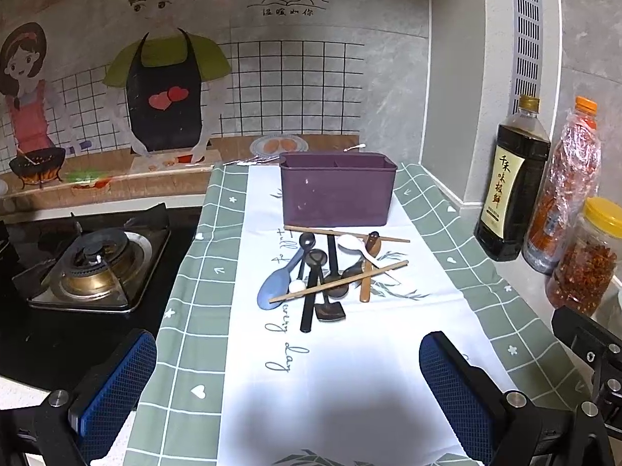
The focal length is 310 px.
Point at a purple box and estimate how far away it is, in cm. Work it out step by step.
Pixel: (329, 188)
Endpoints: (282, 189), (392, 189)
Span in pixels = 392 - 282 = 110 px
True span: about 17.8 cm
Depth = focal length * true span / span in pixels = 310 * 17.8 / 110 = 50.2 cm
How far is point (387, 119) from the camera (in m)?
0.587
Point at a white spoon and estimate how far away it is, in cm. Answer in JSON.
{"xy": [351, 243], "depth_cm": 47.3}
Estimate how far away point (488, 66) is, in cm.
34.9
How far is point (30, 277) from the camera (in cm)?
35.8
